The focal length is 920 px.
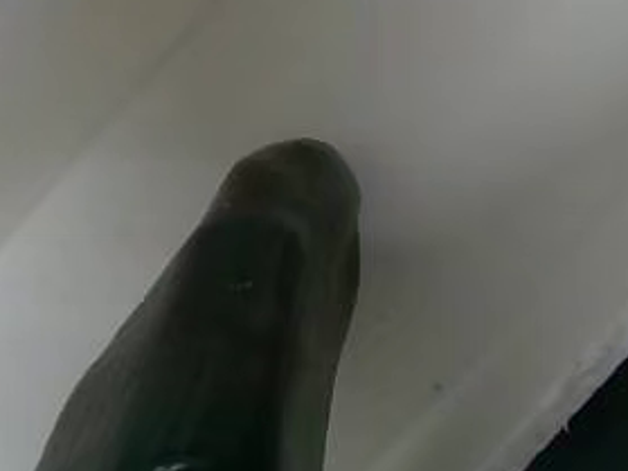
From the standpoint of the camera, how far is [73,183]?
0.397ft

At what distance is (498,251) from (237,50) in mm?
42

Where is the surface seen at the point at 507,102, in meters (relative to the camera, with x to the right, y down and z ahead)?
(0.023, -0.016, 0.105)

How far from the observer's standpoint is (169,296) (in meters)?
0.07

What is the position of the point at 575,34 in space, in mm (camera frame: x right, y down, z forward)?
(30, -23, 100)

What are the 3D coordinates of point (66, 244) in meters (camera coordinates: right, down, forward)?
(-0.031, 0.001, 0.122)

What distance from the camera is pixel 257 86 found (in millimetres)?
115

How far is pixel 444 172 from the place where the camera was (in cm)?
10.7

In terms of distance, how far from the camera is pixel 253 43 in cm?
11.5

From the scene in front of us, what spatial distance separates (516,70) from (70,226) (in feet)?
0.20

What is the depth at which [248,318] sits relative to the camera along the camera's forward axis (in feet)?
0.22

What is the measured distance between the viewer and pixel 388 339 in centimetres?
10.3

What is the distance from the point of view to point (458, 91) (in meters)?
0.11

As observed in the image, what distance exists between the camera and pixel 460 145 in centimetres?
10.7
